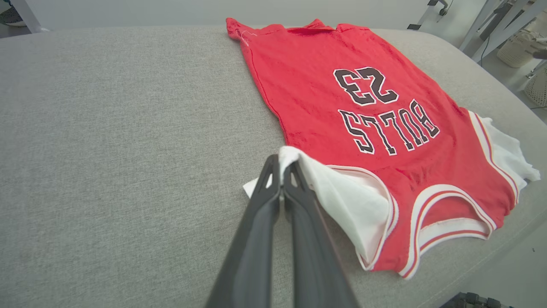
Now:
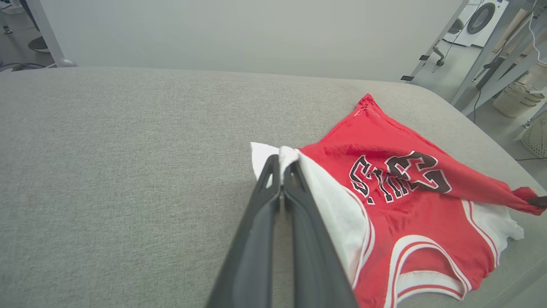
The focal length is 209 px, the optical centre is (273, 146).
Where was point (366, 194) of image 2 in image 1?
[386, 143]
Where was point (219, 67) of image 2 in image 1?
[212, 24]
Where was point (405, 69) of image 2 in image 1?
[412, 15]
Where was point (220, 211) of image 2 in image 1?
[241, 170]
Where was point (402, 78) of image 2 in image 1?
[409, 26]
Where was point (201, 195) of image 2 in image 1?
[218, 155]
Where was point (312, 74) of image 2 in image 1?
hidden
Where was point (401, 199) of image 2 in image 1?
[422, 147]
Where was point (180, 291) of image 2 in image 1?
[212, 252]
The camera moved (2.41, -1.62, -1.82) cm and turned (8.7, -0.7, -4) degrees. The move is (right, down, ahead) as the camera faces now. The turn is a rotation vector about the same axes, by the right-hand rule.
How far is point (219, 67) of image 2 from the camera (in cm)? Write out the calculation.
Match in image 1: (212, 24)
Lens distortion: small
Corrected for the turn = (212, 24) rotated by (-8.7, 0.7, 4) degrees = (226, 60)
Parallax in x = 226 - 219 = 7 px, too small to triangulate
Estimated depth ≈ 64.9 cm
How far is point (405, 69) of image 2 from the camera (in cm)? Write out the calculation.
Match in image 1: (412, 15)
Lens distortion: small
Corrected for the turn = (412, 15) rotated by (-8.7, 0.7, 4) degrees = (412, 64)
Parallax in x = 412 - 405 = 7 px, too small to triangulate
Estimated depth ≈ 82.2 cm
